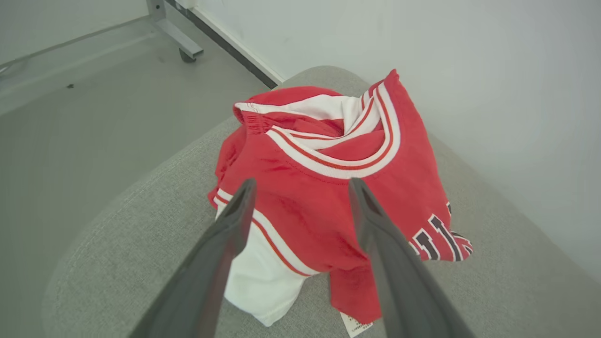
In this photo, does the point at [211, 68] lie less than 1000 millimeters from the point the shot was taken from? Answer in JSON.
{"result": true}
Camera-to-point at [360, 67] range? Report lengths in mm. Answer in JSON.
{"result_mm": 525}
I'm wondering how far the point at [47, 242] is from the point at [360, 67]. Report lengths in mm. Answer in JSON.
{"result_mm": 790}
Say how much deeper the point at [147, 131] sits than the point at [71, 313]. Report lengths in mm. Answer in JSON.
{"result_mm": 506}
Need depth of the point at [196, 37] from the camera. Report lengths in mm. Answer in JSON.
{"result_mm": 804}
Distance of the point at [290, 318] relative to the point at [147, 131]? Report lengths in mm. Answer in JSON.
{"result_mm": 708}
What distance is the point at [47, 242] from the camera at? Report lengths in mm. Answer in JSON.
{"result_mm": 459}
